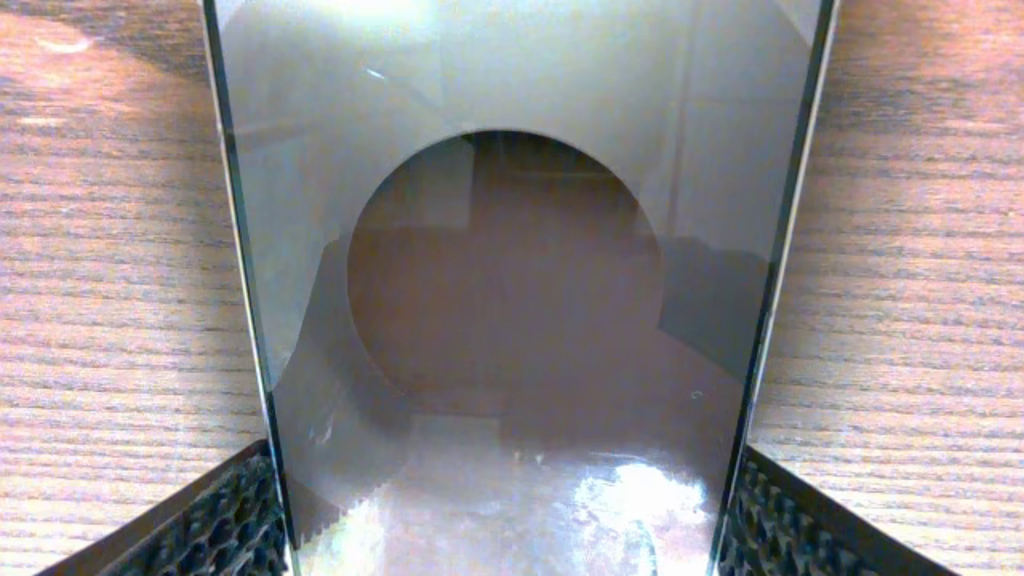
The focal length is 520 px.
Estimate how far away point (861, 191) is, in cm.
7.8
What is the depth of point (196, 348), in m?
0.09
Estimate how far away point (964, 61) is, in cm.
7.2
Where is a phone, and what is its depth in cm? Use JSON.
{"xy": [514, 162], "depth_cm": 7.4}
